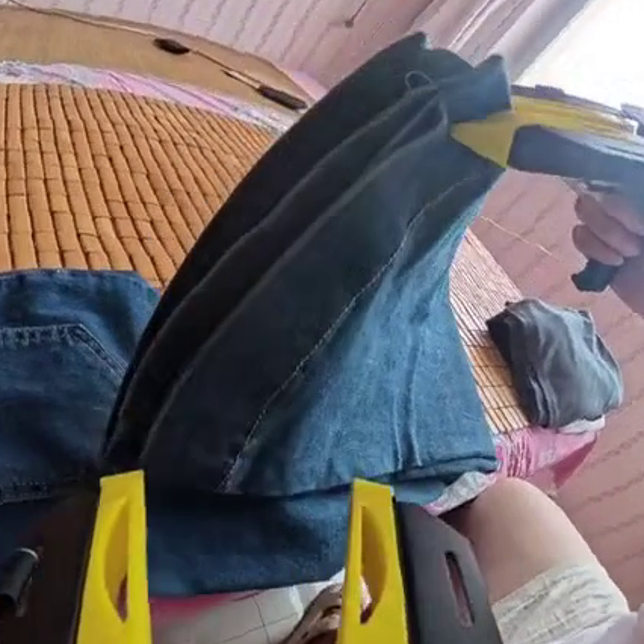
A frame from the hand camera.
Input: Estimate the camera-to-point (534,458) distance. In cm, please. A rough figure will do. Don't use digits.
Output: ninety centimetres
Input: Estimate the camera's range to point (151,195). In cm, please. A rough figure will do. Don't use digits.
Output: seventy-one centimetres
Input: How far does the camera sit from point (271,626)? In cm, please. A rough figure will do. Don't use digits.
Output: ninety-three centimetres
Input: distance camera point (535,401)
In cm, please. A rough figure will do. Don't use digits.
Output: ninety-two centimetres
